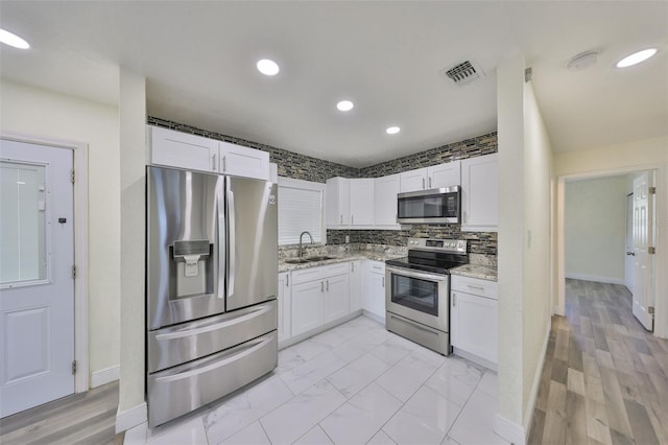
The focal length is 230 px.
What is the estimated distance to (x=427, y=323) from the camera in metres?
2.60

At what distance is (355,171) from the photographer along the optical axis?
434 centimetres

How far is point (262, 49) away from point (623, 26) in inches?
77.3

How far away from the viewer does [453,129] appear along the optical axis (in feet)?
8.45

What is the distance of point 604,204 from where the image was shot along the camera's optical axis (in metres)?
5.14

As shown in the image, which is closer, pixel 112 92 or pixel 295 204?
pixel 112 92

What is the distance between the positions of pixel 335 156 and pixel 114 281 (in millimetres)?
2934

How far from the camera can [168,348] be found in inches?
64.4

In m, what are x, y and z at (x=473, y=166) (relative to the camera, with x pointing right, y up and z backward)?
(1.57, 0.63, -2.63)

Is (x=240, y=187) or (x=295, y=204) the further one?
(x=295, y=204)

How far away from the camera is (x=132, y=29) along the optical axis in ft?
4.14

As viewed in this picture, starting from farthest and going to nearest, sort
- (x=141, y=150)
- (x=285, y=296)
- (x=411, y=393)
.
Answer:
1. (x=285, y=296)
2. (x=411, y=393)
3. (x=141, y=150)

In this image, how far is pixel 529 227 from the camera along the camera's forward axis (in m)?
1.64

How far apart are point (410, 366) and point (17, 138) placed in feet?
12.2

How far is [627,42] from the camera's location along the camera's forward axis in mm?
1334

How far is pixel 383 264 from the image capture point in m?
3.20

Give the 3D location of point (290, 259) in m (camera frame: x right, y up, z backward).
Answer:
(-0.62, -0.53, -3.31)

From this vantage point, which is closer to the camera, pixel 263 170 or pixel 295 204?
pixel 263 170

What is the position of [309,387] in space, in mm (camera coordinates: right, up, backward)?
(-210, -1411, -2002)

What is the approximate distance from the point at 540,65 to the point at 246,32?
1.85m

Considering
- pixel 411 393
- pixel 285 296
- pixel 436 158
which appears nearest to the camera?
pixel 411 393

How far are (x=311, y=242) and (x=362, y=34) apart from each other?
266 centimetres

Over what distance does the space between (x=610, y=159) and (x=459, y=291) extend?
2.92m
